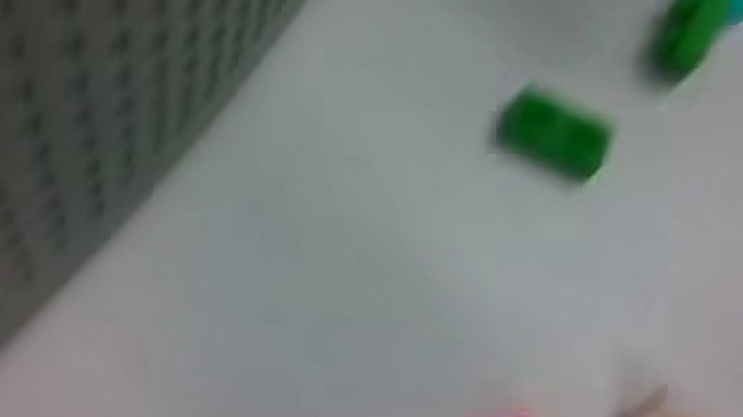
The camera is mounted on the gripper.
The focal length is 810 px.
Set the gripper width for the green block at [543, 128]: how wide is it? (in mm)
20 mm

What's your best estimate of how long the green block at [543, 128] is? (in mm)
33 mm

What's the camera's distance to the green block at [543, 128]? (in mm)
250 mm

